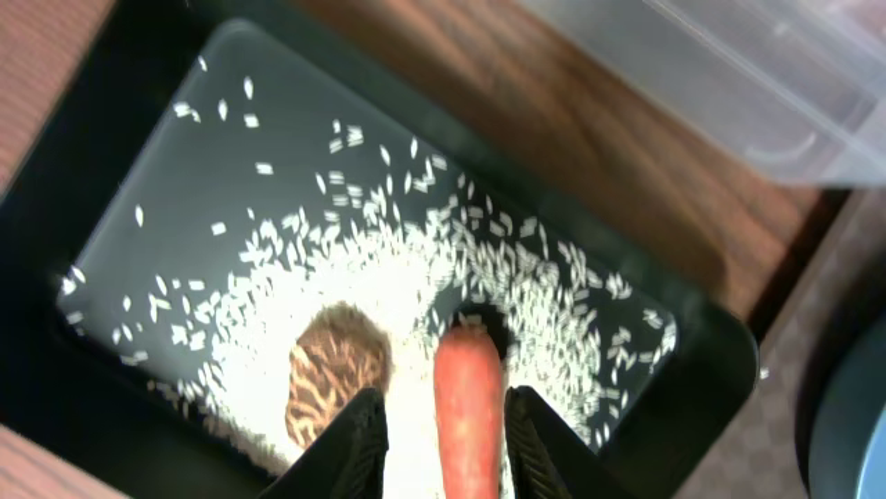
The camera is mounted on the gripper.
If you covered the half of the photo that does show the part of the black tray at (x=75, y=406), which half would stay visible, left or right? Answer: Right
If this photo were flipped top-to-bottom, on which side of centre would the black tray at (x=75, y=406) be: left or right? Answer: Left
